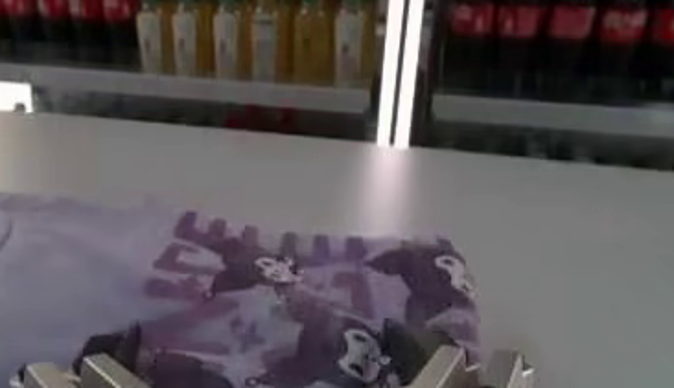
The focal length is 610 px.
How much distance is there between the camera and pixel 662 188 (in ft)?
1.587

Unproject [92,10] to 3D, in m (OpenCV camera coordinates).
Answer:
(-0.450, -0.340, 1.081)

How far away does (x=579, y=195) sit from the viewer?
45.9 cm

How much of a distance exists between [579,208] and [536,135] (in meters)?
0.802

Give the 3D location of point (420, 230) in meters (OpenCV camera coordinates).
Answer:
(0.051, 0.023, 0.393)

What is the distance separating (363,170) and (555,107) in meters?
0.604

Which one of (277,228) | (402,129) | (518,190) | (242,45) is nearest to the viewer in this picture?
(277,228)

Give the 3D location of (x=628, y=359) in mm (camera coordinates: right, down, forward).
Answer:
(128, 74, 289)

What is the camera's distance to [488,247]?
37.8 centimetres

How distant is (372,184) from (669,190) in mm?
216

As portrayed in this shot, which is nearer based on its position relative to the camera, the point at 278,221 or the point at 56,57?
the point at 278,221

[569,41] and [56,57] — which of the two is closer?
[569,41]

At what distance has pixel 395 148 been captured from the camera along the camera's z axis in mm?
534

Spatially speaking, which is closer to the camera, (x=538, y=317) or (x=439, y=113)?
(x=538, y=317)

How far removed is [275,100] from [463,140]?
0.384m

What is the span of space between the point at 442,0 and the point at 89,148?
24.34 inches

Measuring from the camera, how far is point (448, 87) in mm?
1028

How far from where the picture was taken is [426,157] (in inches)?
20.36

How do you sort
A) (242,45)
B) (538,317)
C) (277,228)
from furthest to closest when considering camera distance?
(242,45) → (277,228) → (538,317)

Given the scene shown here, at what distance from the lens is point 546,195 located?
17.94 inches

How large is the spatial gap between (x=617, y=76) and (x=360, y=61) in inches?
15.26

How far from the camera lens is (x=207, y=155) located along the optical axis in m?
0.496

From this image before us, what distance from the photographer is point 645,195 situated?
1.531 ft
